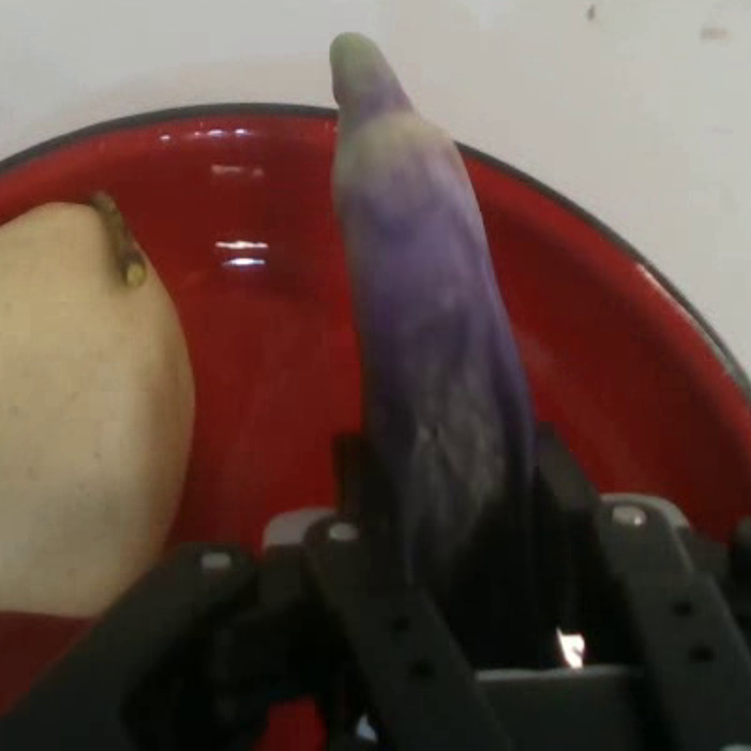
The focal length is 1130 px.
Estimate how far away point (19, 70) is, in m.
0.301
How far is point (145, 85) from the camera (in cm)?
29.8
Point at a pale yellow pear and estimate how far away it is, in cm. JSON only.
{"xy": [25, 414], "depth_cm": 21.7}
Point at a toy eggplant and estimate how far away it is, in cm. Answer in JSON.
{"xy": [439, 351], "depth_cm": 16.0}
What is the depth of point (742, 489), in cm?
23.4
